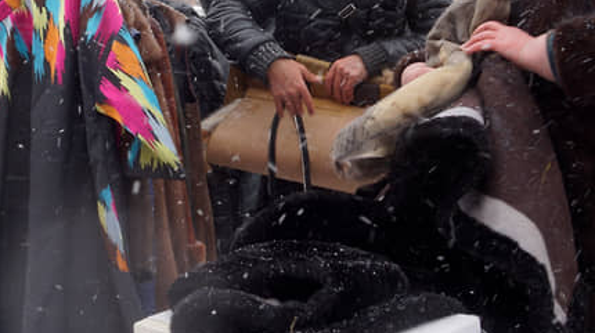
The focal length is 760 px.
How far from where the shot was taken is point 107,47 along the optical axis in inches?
75.4

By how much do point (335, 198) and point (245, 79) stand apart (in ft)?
2.89

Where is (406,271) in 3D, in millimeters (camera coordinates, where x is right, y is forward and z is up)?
(217, 1607, -215)

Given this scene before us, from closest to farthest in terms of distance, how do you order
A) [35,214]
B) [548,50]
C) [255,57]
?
[548,50], [35,214], [255,57]

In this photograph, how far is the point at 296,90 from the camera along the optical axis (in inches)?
84.7

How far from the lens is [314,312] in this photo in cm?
122

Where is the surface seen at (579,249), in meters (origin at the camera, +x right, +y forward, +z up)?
(0.56, 1.63, -0.17)

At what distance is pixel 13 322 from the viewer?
6.64ft

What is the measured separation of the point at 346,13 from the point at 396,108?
986 mm

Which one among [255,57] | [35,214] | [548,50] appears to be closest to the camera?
[548,50]

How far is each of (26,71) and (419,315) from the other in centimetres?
124

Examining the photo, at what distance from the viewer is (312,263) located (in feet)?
4.39

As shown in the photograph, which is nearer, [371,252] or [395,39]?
[371,252]

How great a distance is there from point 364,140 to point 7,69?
101 centimetres

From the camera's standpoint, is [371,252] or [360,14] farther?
[360,14]

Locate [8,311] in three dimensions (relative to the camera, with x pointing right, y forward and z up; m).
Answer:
(-0.79, 2.01, -0.40)

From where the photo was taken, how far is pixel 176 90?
92.0 inches

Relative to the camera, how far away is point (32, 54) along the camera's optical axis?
1.95m

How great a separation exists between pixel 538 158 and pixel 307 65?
93cm

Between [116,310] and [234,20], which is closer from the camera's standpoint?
[116,310]

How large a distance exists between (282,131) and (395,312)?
100cm

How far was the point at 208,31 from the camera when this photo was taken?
107 inches

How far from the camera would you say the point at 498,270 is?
5.15 ft
